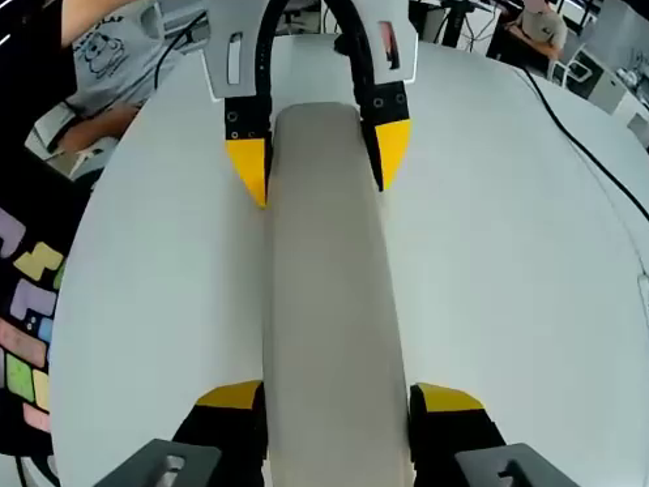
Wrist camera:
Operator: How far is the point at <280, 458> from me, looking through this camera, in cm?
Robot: roughly 7.6 centimetres
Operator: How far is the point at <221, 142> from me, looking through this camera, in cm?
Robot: roughly 21.8 centimetres
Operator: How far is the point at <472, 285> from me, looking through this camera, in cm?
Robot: roughly 15.3 centimetres
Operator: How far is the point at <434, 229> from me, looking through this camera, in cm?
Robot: roughly 17.3 centimetres
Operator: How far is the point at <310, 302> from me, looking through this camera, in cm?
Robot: roughly 10.4 centimetres
